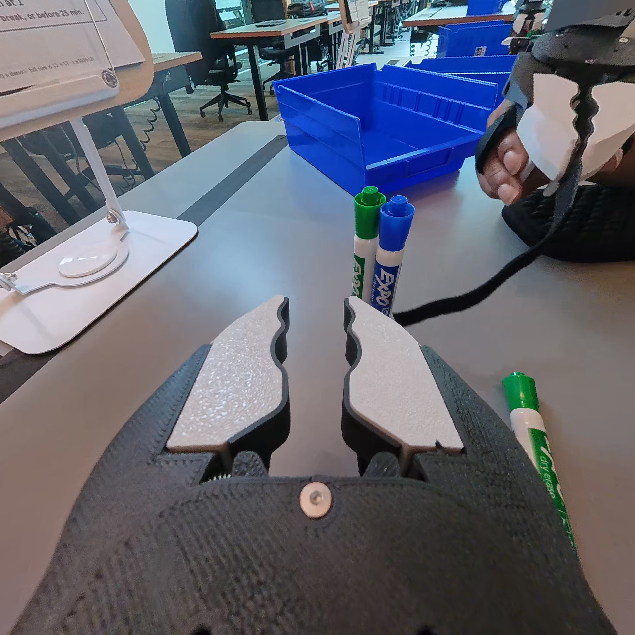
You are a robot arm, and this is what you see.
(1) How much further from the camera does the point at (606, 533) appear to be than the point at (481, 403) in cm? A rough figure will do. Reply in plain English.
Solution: By about 7 cm.
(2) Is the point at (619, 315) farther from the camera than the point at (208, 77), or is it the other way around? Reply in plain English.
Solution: It would be the point at (208, 77).
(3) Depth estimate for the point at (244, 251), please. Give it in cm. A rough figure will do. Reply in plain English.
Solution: Maybe 33 cm.
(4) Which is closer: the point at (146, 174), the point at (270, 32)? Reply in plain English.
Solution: The point at (146, 174) is closest.
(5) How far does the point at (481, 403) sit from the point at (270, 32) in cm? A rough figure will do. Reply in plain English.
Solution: Approximately 339 cm.
